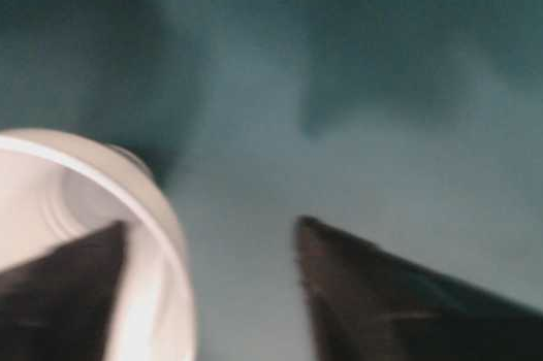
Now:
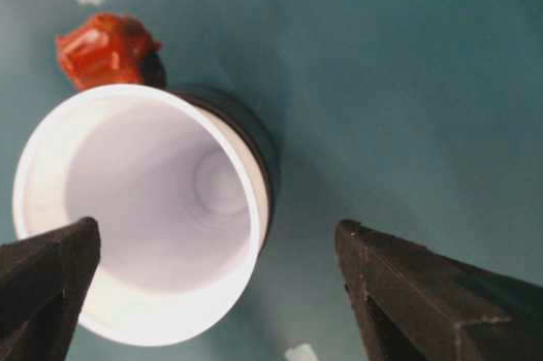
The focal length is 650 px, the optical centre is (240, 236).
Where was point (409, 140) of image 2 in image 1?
out of view
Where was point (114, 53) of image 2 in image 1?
out of view
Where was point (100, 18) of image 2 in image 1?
out of view
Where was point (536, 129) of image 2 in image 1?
out of view
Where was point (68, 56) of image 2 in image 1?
out of view
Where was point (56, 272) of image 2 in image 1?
on the gripper
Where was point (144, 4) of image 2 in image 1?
out of view
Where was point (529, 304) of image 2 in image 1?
on the gripper
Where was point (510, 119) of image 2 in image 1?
out of view
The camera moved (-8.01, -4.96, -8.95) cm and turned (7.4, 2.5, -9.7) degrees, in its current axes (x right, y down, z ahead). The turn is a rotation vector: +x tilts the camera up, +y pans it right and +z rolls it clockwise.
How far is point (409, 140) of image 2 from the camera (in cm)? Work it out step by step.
Same point in image 1: out of view, so can't triangulate
Estimated depth ≈ 26.3 cm
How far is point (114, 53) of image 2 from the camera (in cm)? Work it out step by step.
Same point in image 1: out of view, so can't triangulate
Estimated depth ≈ 20.2 cm
